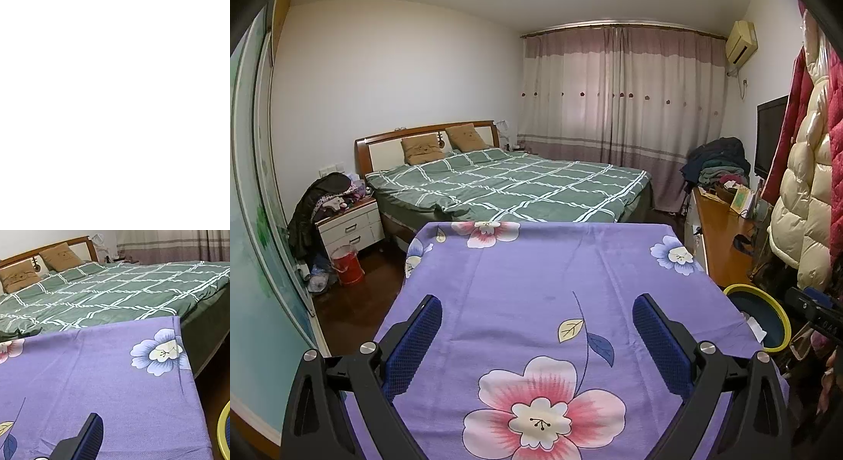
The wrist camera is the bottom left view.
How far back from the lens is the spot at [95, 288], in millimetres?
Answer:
1952 millimetres
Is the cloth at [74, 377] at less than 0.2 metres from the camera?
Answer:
no
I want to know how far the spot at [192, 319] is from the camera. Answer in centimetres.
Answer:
112.0 centimetres
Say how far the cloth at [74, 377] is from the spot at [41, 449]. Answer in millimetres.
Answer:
169 millimetres
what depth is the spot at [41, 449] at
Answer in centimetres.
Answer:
29.2 centimetres
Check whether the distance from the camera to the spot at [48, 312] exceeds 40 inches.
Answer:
yes
